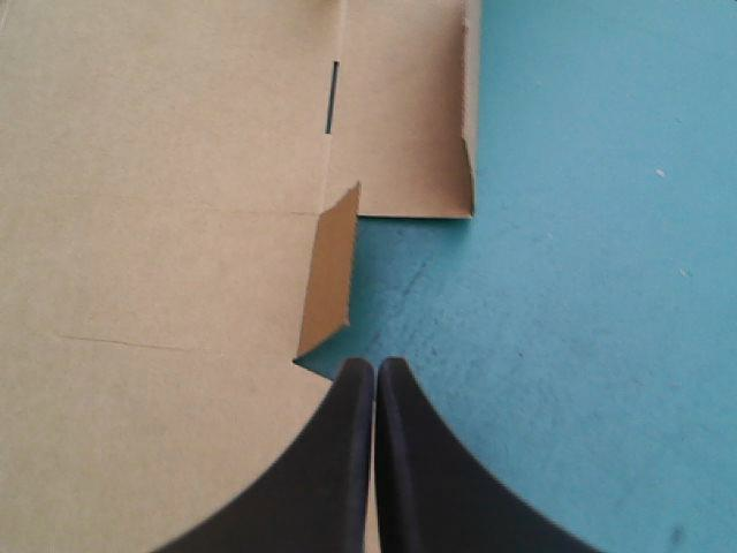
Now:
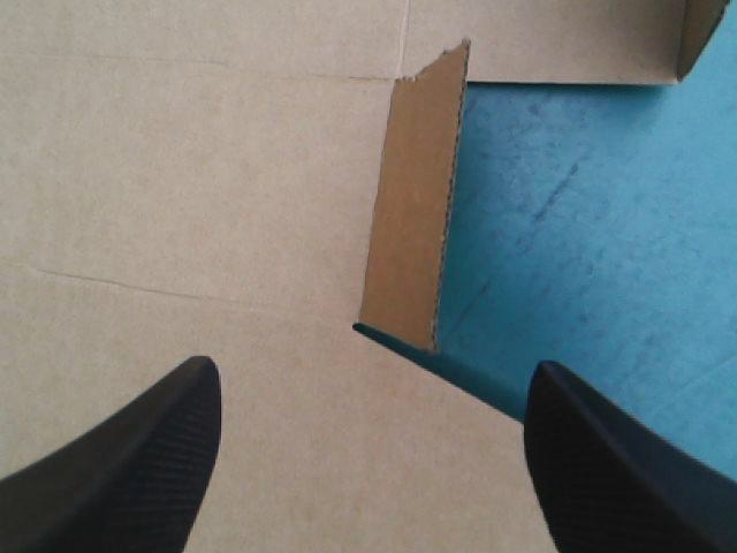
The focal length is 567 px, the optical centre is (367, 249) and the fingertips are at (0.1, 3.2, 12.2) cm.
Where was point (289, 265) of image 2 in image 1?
[249, 324]
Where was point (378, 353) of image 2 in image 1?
[309, 377]
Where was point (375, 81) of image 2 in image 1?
[307, 215]
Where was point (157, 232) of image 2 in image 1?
[154, 307]
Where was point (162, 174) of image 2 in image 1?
[162, 270]
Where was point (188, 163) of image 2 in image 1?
[181, 262]
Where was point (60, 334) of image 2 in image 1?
[69, 382]
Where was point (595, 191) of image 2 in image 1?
[436, 277]
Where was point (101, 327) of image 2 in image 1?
[104, 375]
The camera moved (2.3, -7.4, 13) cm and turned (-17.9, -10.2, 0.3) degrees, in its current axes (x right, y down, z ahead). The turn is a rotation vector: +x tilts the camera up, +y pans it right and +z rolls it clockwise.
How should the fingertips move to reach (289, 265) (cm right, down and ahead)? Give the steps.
In image 1: (249, 324)
Lens distortion: small
Without the rotation = (249, 324) rotated by (17.9, 10.2, -0.3) degrees = (352, 145)
Disparity in y = 145 - 265 = -120 px
Pixels from centre = 145 - 249 = -104 px
Depth = (focal length · move down - pixels from centre · move ahead) / disparity = (567 · (-7.4) - (-104) · 13) / (-120) = (-4195.8 - (-1352)) / (-120) = -2843.8 / (-120) = 23.7 cm
Right of the camera = (x - centre x) · depth / focal length = (289 - 367) · 23.7 / 567 = -3.3 cm
Down from the camera = (y - centre y) · depth / focal length = (265 - 249) · 23.7 / 567 = 0.7 cm
Offset = (right, down, depth) - fingertips = (-3.3, 0.7, 23.7) - (0.1, 3.2, 12.2) = (-3.4, -2.5, 11.5) cm
Between the fingers? no
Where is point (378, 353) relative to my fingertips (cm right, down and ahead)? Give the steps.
In image 1: (309, 377)
Lens distortion: small
Without the rotation = (309, 377) rotated by (17.9, 10.2, -0.3) degrees = (411, 197)
Disparity in y = 197 - 353 = -156 px
Pixels from centre = 197 - 249 = -52 px
Depth = (focal length · move down - pixels from centre · move ahead) / disparity = (567 · (-7.4) - (-52) · 13) / (-156) = (-4195.8 - (-676)) / (-156) = -3519.8 / (-156) = 22.6 cm
Right of the camera = (x - centre x) · depth / focal length = (378 - 367) · 22.6 / 567 = 0.4 cm
Down from the camera = (y - centre y) · depth / focal length = (353 - 249) · 22.6 / 567 = 4.1 cm
Offset = (right, down, depth) - fingertips = (0.4, 4.1, 22.6) - (0.1, 3.2, 12.2) = (0.3, 0.9, 10.4) cm
Between the fingers? no
